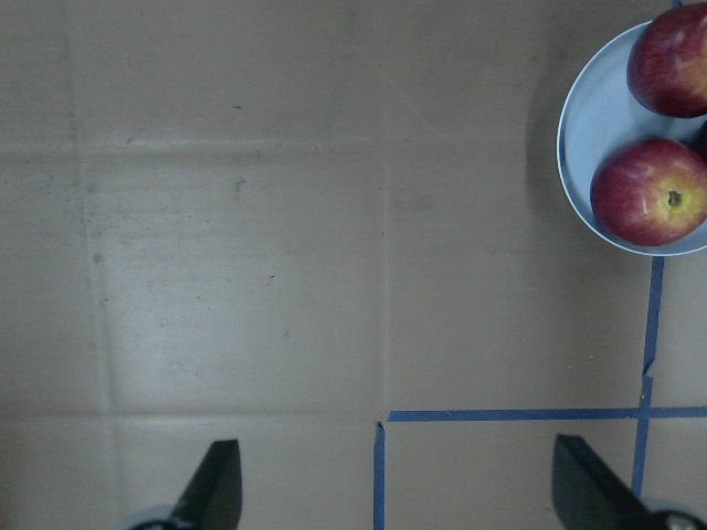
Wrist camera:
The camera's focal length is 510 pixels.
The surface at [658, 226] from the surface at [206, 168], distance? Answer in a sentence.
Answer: The direct distance between the surface at [658, 226] and the surface at [206, 168] works out to 345 mm.
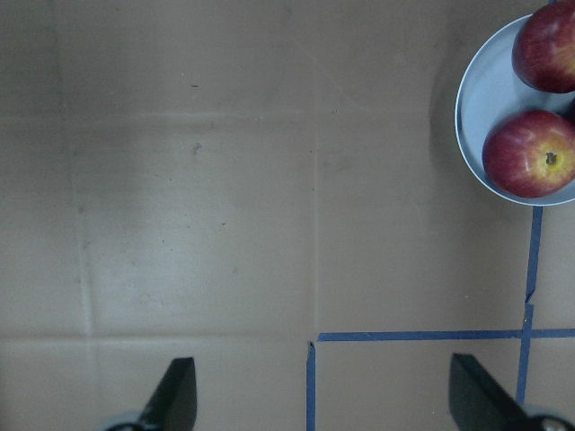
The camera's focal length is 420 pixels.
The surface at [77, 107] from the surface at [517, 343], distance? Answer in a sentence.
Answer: The direct distance between the surface at [77, 107] and the surface at [517, 343] works out to 527 mm.
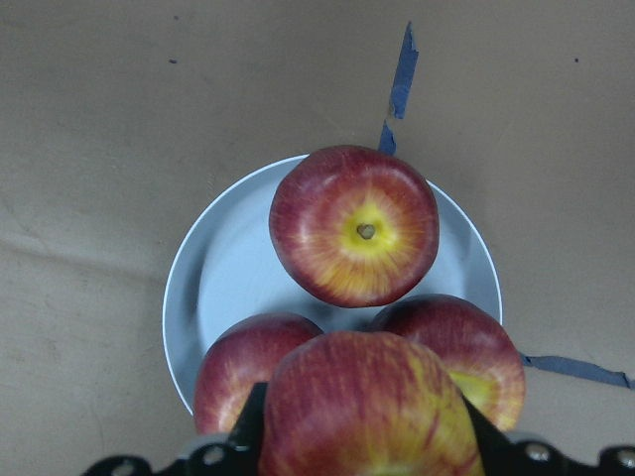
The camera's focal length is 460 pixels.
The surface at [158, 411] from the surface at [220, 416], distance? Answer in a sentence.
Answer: The direct distance between the surface at [158, 411] and the surface at [220, 416] works out to 88 mm.
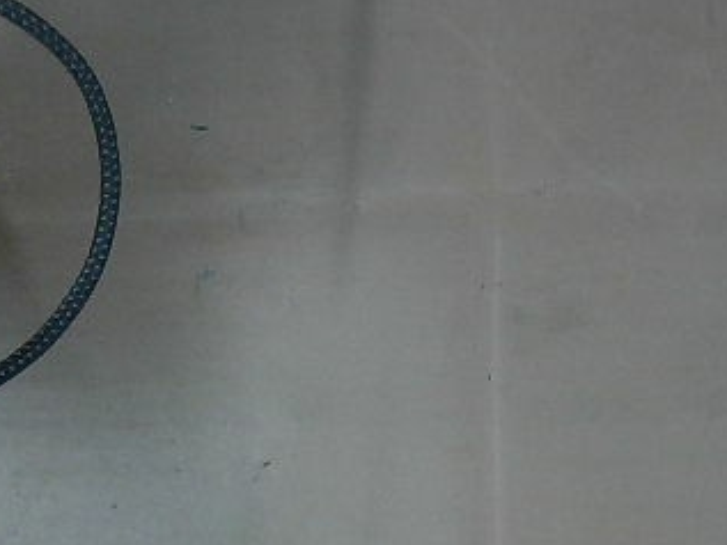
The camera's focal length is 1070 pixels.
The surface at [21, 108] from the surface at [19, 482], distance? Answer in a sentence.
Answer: The direct distance between the surface at [21, 108] and the surface at [19, 482] works out to 154 mm.
